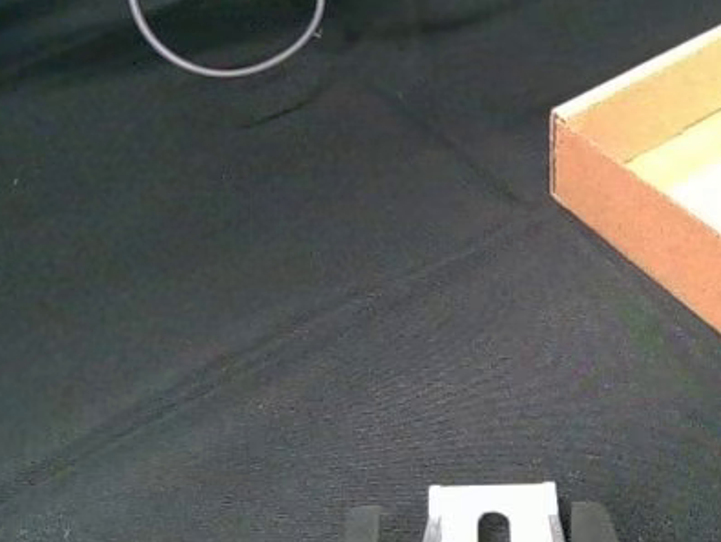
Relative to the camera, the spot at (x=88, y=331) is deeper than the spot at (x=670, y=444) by 6.9 centimeters.
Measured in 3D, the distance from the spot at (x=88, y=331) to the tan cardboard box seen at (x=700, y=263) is 21.4 centimeters.
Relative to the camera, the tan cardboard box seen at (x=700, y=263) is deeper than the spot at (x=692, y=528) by 3.1 centimeters.
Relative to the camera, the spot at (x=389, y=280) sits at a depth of 26.4 centimeters.
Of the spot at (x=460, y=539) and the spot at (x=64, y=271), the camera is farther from the spot at (x=64, y=271).
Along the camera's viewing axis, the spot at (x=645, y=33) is 34.8 centimeters out.
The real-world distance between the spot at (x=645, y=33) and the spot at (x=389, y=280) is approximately 19.8 centimeters.
